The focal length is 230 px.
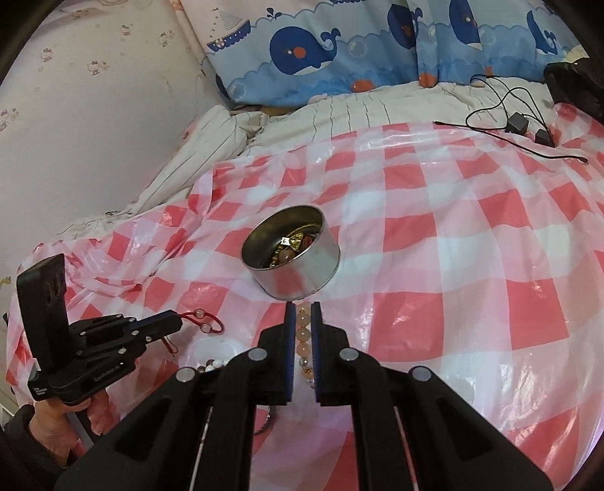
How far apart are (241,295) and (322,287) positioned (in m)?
0.094

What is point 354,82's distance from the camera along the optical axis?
70.5 centimetres

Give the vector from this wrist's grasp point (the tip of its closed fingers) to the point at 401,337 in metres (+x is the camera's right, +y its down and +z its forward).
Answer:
(0.067, 0.022, 0.015)

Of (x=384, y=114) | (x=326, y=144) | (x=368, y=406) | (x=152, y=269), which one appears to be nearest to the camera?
(x=368, y=406)

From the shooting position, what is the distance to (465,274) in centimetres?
14.7

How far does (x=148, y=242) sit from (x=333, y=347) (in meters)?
0.498

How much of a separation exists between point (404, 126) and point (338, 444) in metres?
0.513

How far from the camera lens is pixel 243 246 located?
0.833 ft

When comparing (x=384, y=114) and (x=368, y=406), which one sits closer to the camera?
(x=368, y=406)

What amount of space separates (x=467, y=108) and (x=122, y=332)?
2.527ft

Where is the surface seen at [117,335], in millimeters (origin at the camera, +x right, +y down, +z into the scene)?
(-182, 80, 162)

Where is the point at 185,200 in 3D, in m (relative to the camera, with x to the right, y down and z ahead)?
(-0.291, -0.130, 0.513)

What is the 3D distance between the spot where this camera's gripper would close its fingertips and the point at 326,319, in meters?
0.063

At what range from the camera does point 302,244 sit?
259 mm

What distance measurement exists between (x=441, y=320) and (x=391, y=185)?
20.2 centimetres

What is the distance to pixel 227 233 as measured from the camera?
0.332 meters

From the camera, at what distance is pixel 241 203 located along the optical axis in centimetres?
44.4

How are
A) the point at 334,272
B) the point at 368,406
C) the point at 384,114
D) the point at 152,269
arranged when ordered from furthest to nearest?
the point at 384,114 > the point at 152,269 > the point at 334,272 > the point at 368,406

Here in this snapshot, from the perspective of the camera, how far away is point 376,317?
0.164m

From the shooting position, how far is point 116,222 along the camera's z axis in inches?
18.80

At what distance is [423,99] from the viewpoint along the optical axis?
480mm

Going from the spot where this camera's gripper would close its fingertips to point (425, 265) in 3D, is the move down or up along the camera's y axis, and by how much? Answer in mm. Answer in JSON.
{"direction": "up", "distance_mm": 26}

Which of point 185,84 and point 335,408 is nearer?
point 335,408

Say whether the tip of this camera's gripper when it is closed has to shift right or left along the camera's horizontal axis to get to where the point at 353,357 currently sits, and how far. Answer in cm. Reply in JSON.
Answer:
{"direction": "right", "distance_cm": 1.7}

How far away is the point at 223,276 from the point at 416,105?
61.5 centimetres

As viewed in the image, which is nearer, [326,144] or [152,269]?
[152,269]

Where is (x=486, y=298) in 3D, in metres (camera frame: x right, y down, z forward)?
(0.129, 0.032, 0.124)
